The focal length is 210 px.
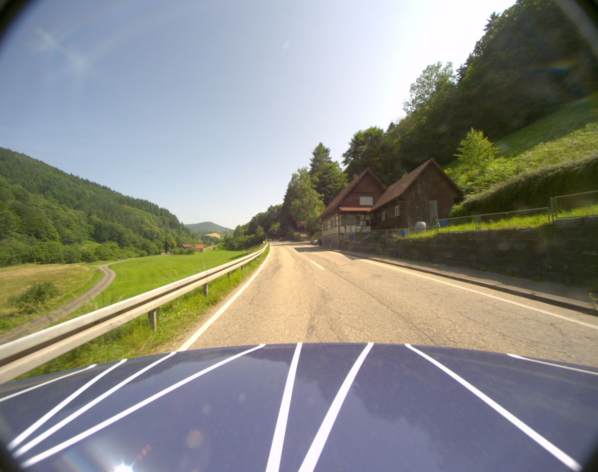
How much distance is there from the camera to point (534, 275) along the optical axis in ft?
19.7

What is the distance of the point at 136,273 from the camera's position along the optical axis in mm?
67218

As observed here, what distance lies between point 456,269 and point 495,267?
149 cm

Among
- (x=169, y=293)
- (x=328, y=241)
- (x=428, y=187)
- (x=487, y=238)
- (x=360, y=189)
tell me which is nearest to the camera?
(x=169, y=293)

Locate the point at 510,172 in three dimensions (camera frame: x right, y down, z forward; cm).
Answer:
(1280, -401, 1275)

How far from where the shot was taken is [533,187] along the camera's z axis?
9.16m

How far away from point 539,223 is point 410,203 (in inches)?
313

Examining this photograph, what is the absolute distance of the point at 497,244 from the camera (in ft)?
23.5

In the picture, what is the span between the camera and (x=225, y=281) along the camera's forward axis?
6.99m

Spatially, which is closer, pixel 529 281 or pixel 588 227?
pixel 588 227

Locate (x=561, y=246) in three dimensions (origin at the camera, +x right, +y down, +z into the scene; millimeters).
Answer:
(6879, 226, 5519)

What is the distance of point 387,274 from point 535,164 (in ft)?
35.4

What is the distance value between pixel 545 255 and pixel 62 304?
5367cm

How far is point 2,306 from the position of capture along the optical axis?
3422cm

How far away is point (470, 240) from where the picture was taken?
8.14 m

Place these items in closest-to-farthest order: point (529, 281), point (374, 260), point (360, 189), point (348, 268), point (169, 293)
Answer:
1. point (169, 293)
2. point (529, 281)
3. point (348, 268)
4. point (374, 260)
5. point (360, 189)

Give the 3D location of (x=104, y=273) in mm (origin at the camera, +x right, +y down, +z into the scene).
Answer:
(-65156, 11771, 70085)

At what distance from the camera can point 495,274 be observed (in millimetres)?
7019

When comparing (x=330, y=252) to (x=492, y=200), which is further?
(x=330, y=252)

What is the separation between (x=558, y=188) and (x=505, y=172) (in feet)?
22.7

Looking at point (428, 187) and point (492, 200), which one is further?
point (428, 187)

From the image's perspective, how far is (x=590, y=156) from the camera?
7467 mm

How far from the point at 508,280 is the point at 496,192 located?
7.16 meters
